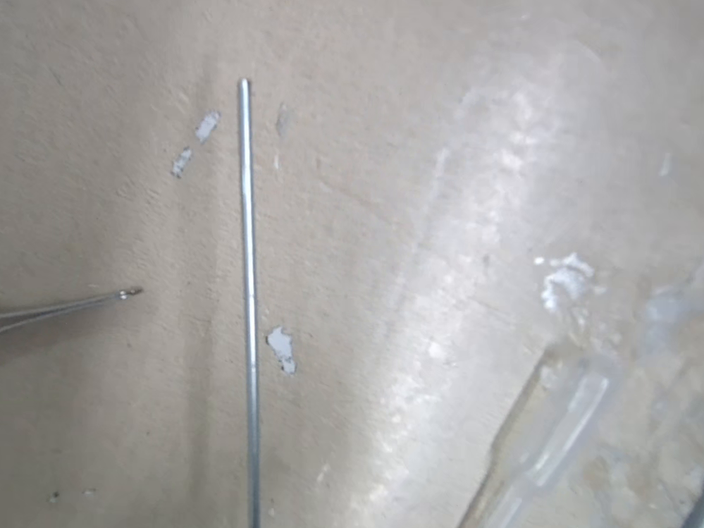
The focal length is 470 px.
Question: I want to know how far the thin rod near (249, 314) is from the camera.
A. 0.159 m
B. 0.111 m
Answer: B

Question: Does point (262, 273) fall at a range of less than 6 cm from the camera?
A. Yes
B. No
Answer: B

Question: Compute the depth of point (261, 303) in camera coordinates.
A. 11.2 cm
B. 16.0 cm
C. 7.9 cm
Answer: A

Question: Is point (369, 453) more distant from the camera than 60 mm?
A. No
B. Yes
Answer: B

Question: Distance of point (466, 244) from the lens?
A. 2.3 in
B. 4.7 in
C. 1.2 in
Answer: B

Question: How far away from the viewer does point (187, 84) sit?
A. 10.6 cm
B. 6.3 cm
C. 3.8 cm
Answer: A

